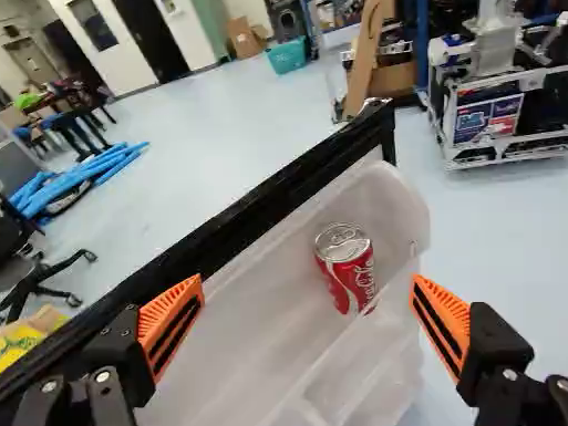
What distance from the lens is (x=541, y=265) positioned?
2.774ft

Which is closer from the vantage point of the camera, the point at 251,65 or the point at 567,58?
the point at 567,58

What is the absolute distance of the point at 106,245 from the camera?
1.874 m

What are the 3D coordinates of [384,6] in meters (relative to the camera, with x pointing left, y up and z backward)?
(-0.623, 1.274, -1.615)

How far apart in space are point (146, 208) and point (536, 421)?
2.309 m

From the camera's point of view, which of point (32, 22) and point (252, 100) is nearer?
point (252, 100)

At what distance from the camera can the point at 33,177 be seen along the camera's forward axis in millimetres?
2916

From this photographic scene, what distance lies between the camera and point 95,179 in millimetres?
2894

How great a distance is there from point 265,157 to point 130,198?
3.995ft

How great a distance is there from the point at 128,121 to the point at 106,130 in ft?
1.356

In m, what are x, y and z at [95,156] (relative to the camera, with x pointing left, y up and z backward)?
(2.203, 0.659, -3.295)

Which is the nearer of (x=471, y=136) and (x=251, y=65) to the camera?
(x=471, y=136)

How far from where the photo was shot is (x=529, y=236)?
93.6cm

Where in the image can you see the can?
[347,268]

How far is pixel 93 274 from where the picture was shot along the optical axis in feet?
5.430

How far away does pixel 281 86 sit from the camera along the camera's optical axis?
346.8cm

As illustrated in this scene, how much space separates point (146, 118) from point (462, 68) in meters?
4.514

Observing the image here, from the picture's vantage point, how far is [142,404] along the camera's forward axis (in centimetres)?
12.1
